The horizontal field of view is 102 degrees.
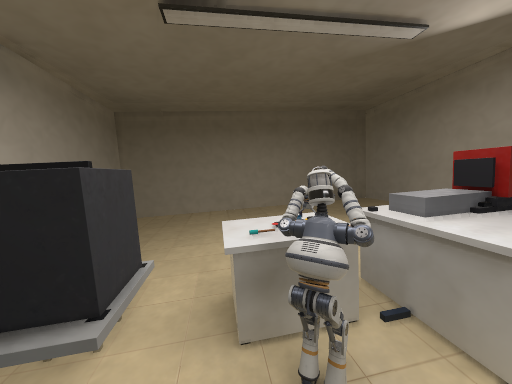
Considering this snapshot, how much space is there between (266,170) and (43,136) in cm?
589.7

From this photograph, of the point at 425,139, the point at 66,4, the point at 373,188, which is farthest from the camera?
the point at 373,188

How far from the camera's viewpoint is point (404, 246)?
1.851 meters

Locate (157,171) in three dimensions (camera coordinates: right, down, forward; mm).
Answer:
(-3387, -705, 7143)

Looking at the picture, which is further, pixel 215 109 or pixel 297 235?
pixel 215 109

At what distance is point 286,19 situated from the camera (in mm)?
2898

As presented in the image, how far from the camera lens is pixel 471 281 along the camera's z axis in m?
1.366

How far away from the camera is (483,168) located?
197.3cm

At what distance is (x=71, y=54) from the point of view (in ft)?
11.814

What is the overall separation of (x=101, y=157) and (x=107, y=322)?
6.591m

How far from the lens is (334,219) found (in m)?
2.094

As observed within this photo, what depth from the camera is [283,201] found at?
26.445 feet

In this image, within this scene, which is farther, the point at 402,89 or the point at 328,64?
the point at 402,89

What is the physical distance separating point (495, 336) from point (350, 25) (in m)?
3.831

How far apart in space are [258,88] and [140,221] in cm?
532.3

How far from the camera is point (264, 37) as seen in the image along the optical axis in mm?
3447

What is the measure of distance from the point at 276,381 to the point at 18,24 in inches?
202.01

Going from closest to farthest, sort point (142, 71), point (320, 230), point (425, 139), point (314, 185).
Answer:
point (320, 230), point (314, 185), point (142, 71), point (425, 139)

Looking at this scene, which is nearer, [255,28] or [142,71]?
[255,28]

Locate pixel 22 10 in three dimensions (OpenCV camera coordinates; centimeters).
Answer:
(-296.3, -230.3, 263.6)

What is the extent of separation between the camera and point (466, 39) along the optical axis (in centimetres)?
384.4

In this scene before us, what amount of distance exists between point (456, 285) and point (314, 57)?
4.311m

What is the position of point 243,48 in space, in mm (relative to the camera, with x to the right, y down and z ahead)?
(-224, -2569, 3719)
